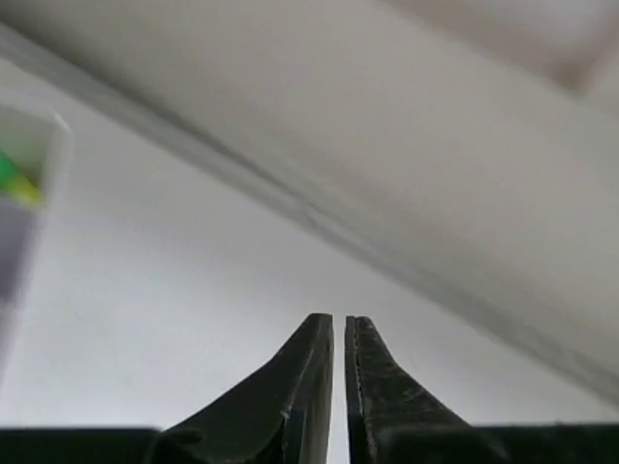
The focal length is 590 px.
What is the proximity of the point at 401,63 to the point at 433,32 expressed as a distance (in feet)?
0.119

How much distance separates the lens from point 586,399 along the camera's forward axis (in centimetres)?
70.2

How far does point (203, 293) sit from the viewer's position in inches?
19.14

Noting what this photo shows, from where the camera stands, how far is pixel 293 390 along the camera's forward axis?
0.307 feet

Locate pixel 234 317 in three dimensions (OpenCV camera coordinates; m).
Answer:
(-0.061, 0.071, 0.490)

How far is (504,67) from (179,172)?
0.290 m

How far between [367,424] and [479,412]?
1.849 ft

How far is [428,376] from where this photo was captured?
57.6 cm

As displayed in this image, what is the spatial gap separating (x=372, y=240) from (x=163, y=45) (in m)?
0.278

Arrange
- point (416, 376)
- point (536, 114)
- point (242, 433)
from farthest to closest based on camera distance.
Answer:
1. point (416, 376)
2. point (536, 114)
3. point (242, 433)

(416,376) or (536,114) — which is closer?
(536,114)

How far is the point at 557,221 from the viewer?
1.851 ft

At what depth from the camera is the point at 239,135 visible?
0.572m

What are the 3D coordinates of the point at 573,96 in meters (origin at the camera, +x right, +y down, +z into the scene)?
(0.211, -0.109, 0.454)

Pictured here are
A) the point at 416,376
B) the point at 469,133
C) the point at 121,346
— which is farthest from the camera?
the point at 416,376

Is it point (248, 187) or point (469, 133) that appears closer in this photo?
point (469, 133)

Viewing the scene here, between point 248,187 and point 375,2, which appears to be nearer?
point 375,2

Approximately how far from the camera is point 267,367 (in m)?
0.105

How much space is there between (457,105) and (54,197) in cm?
32.7

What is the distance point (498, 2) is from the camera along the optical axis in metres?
0.418

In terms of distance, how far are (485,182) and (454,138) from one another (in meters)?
0.063

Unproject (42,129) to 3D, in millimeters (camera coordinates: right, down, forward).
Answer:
(-151, -58, 347)

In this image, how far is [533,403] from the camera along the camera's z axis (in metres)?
0.642
